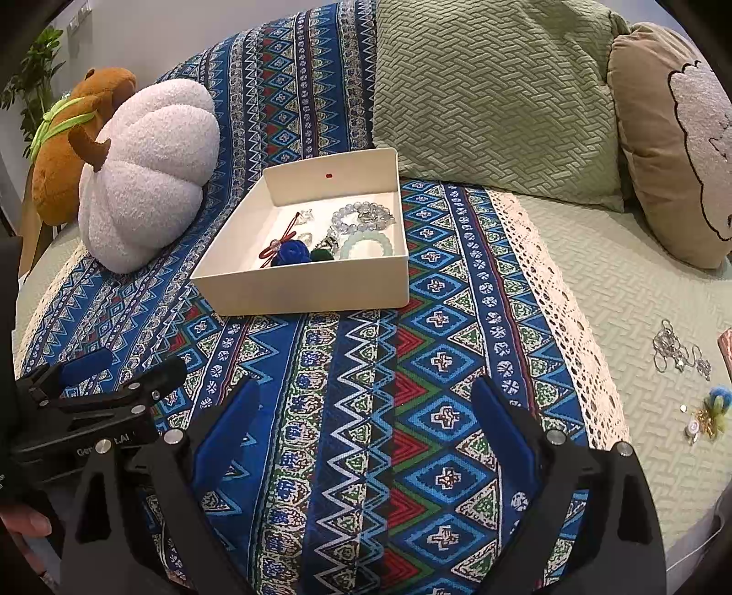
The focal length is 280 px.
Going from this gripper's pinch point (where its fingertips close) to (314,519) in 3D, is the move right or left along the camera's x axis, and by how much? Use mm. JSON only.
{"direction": "left", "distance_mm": 27}

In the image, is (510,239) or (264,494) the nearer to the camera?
(264,494)

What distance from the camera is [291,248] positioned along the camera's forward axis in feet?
0.722

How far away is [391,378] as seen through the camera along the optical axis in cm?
16.8

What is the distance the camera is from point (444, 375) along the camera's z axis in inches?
6.40

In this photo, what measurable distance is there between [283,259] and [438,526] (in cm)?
21.3

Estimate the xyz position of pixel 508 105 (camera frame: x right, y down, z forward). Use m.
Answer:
(0.163, -0.222, 0.224)

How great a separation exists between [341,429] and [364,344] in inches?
2.35

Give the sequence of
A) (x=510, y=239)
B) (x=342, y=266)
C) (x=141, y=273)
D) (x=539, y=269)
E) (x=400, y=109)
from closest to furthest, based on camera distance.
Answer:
1. (x=342, y=266)
2. (x=539, y=269)
3. (x=510, y=239)
4. (x=400, y=109)
5. (x=141, y=273)

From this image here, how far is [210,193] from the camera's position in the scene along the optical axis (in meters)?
0.408

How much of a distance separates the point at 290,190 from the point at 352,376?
0.263m

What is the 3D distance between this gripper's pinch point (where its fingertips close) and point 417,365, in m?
0.053

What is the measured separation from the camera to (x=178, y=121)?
25.2 centimetres

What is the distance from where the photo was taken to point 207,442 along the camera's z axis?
0.221 ft

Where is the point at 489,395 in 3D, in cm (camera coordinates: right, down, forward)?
(4.8, 3.5, 9.5)

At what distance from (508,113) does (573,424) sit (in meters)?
0.309

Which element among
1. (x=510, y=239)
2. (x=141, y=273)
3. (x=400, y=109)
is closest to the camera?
(x=510, y=239)

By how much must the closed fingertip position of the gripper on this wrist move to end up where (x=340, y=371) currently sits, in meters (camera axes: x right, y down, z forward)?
(-0.015, 0.006, 0.048)

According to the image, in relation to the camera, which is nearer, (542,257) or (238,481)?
(238,481)

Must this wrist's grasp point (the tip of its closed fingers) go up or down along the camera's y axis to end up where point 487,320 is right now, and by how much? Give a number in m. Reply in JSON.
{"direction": "up", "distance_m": 0.025}

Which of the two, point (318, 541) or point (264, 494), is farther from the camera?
point (264, 494)

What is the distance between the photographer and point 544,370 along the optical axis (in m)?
0.149

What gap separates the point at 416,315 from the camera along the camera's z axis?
0.198 m

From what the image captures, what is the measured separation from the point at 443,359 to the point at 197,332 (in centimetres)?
20.8

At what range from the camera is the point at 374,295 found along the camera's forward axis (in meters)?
0.197

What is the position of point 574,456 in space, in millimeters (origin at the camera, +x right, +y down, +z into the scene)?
(60, 43, 54)

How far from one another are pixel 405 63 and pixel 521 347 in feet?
1.098
